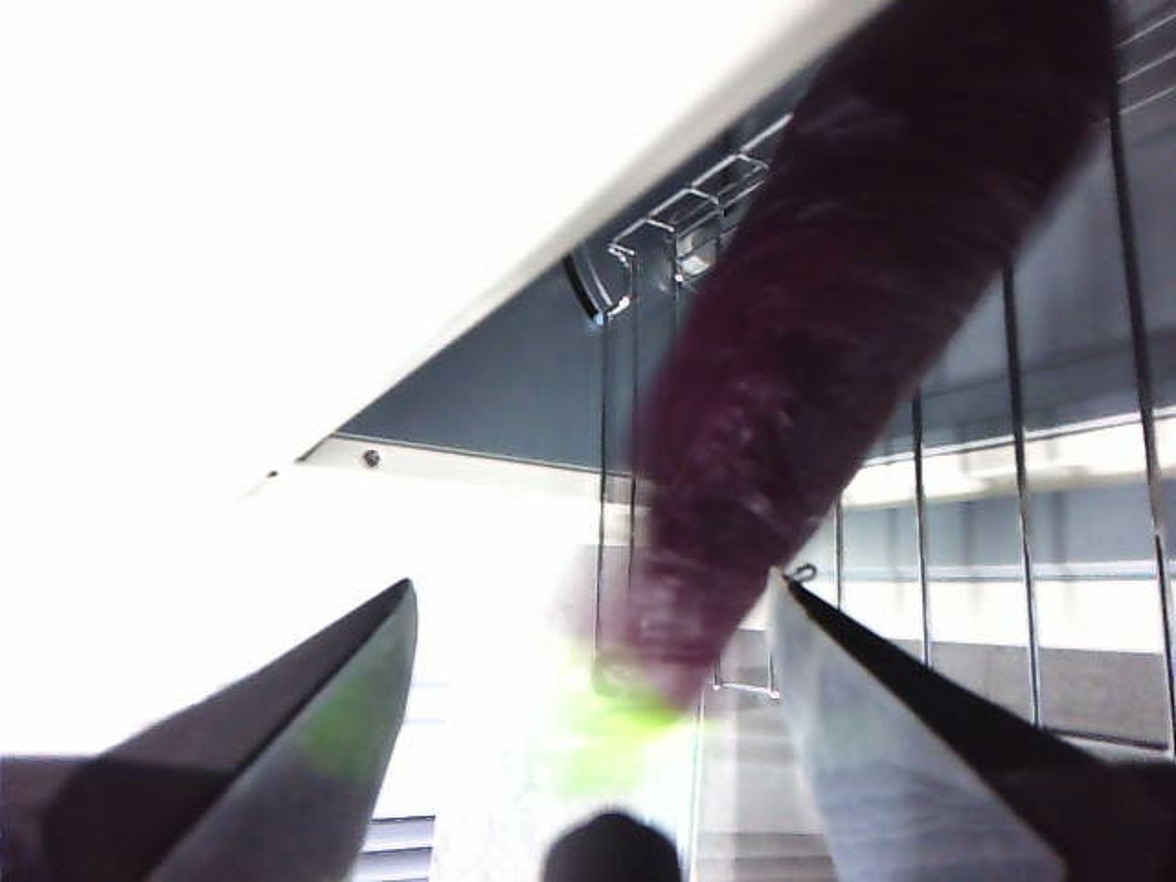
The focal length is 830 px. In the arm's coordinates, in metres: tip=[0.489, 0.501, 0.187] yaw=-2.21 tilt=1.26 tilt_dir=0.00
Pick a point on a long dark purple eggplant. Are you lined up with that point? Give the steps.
Long dark purple eggplant: at (941, 127)
Where the gripper would land if lowered vertically: (1143, 698)
Error right in the picture ≈ 0.060 m, after correcting for the viewing angle (in raw pixels, the point is left of the landing spot)
Error up in the picture ≈ 0.062 m
Picture right, in the arm's axes = (cos(yaw), sin(yaw)) = (cos(-2.21), sin(-2.21)) = (-0.597, -0.803)
Picture up, in the arm's axes = (-sin(yaw), cos(yaw)) = (0.803, -0.597)
Move = error right · picture right + error up · picture up = 0.060 · (-0.597, -0.803) + 0.062 · (0.803, -0.597) = (0.014, -0.085) m
Target = tip + move = (0.489, 0.501) + (0.014, -0.085) = (0.503, 0.416) m
Length of the move = √(0.014² + (-0.085)²) = 0.086 m
Lined up (within 0.02 m)? 0.086 ≥ 0.02, so no
